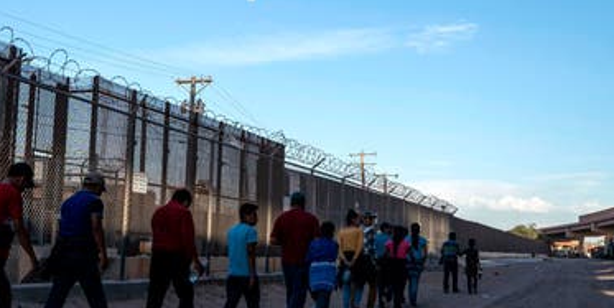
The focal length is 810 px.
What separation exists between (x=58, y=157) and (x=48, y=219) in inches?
42.1

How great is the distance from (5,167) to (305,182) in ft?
40.4

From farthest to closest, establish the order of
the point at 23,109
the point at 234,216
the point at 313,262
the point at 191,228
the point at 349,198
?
the point at 349,198 > the point at 234,216 > the point at 23,109 > the point at 313,262 > the point at 191,228

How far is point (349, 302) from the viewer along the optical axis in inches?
459

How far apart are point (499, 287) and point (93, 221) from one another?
17765 mm

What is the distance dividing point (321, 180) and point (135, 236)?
10.5 metres

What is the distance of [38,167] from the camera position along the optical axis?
11.8 m

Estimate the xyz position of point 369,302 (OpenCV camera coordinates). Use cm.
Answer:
(99, 237, 1315)

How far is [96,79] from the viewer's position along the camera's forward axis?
1308 centimetres

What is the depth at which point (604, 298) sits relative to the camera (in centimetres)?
1766

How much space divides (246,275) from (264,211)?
1084 cm

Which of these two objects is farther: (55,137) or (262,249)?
(262,249)

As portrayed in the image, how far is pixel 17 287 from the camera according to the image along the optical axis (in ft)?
33.1

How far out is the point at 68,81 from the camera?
1385cm

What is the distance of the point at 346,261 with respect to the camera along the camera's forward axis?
11.4 m

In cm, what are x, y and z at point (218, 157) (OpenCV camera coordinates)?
(-191, 7, 1718)

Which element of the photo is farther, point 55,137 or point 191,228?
point 55,137

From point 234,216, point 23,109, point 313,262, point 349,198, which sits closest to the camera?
point 313,262

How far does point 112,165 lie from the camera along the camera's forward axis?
1323 centimetres

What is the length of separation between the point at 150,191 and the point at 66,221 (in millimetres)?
7386

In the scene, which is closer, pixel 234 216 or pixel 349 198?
pixel 234 216

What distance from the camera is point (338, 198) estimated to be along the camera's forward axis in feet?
82.2

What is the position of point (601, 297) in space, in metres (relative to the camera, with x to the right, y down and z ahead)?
(6.38, 3.11, 18.22)
